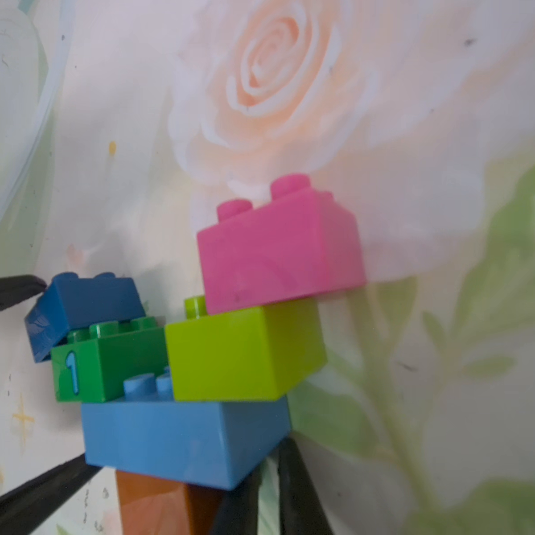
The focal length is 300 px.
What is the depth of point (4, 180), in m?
0.207
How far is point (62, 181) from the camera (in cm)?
16.9
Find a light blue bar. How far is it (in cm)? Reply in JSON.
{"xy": [181, 440], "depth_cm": 7.8}
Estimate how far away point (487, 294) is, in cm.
7.1
